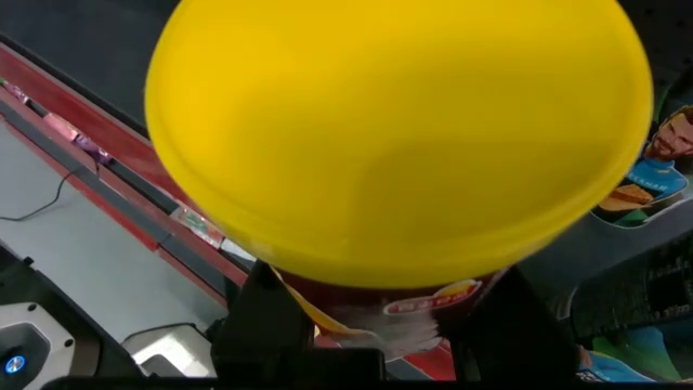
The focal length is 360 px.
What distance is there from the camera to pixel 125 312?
42.76 inches

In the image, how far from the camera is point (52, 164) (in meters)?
1.271

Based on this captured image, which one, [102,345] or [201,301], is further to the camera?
[201,301]

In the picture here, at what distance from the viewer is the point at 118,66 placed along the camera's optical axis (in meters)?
0.347

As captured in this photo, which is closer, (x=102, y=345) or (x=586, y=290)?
(x=586, y=290)

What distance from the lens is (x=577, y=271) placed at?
0.832ft

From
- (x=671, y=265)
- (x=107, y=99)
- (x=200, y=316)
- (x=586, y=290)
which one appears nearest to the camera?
(x=671, y=265)

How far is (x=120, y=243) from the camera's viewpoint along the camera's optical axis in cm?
118.0

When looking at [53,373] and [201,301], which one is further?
[201,301]

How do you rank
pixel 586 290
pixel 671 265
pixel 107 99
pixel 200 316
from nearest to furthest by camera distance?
pixel 671 265, pixel 586 290, pixel 107 99, pixel 200 316

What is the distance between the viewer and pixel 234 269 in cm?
68.5

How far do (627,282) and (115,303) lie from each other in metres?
1.291

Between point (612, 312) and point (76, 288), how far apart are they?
139.1 centimetres

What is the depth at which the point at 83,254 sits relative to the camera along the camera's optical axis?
1.174 m

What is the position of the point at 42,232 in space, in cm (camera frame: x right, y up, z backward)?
(-103.0, -12.6, -121.4)

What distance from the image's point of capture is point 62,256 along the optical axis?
3.854ft

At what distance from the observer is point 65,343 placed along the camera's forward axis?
36.0 centimetres

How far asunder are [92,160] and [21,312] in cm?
52.4

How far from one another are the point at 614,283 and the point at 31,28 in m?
0.549

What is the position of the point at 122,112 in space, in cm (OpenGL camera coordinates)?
(-19.8, 7.5, -31.7)

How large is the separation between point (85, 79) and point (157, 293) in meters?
0.933

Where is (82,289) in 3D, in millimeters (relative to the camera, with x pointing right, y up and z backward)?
(-826, -299, -1123)

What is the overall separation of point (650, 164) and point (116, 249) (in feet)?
4.445
